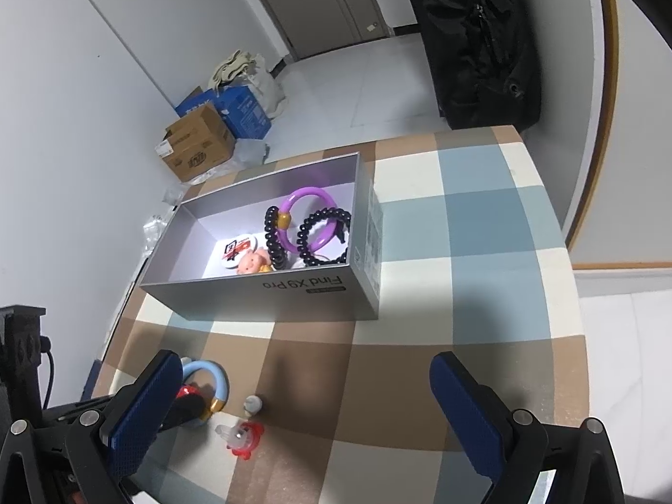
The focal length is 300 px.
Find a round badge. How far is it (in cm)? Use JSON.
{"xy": [233, 250], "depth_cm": 27.8}
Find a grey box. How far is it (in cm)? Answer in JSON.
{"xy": [327, 292], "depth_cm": 16.5}
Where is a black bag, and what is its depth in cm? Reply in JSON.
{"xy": [496, 61], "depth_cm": 25.9}
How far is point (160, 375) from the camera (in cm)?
8.5
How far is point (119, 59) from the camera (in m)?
0.847
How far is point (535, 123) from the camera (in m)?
0.337
